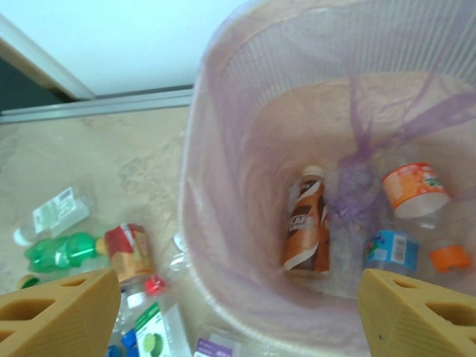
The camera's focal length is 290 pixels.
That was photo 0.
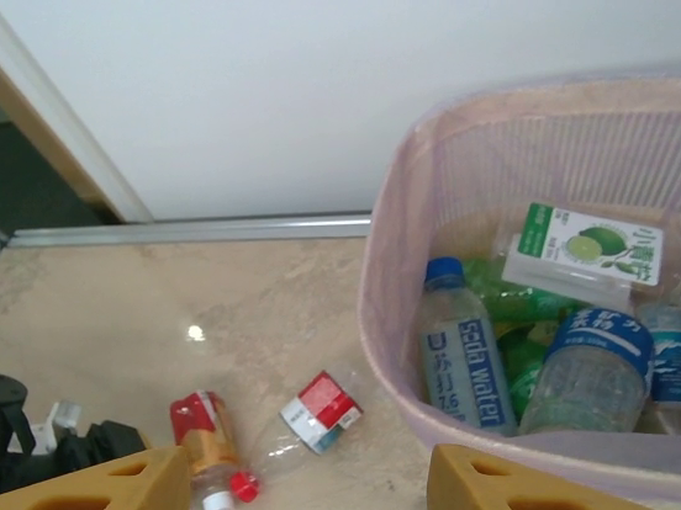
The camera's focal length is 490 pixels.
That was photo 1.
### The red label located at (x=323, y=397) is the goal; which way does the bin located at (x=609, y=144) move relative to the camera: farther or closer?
farther

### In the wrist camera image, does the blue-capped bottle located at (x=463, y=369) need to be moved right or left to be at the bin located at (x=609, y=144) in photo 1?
right

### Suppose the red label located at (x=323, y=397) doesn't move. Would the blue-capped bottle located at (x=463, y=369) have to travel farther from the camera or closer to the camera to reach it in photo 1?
farther

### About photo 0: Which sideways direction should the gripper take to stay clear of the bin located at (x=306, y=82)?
left

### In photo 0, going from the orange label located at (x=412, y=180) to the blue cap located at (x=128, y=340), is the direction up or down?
down

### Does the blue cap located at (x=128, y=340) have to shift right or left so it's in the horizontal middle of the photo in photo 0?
right

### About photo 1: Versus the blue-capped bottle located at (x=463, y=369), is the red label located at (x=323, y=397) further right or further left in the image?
left

